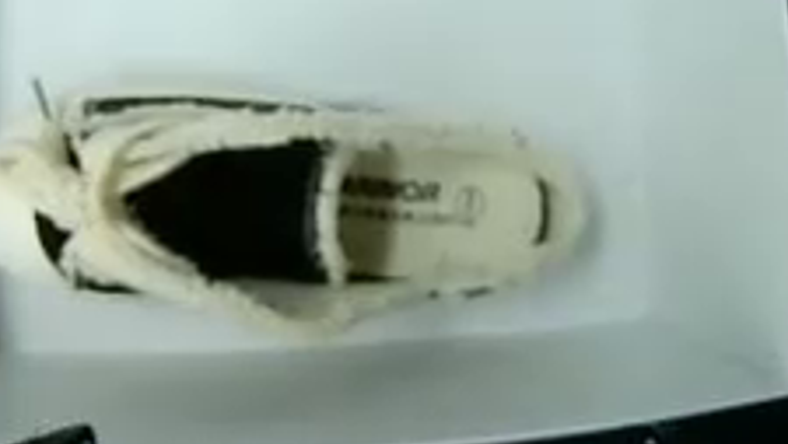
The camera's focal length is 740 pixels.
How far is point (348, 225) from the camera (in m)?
0.31
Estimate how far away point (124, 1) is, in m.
0.34
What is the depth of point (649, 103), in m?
0.32
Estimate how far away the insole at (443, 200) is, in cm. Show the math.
Physical span: about 5.2 cm
Opposite edges: (443, 152), (443, 274)
Apparent span = 274 - 152 = 122 px
Distance = focal length * physical span / apparent span = 740 * 5.2 / 122 = 31.5 cm
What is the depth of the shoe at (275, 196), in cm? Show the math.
Physical span: about 8.2 cm
Opposite edges: (264, 327), (284, 108)
Apparent span = sqrt((284 - 264)^2 + (327 - 108)^2) = 220 px
Distance = focal length * physical span / apparent span = 740 * 8.2 / 220 = 27.6 cm
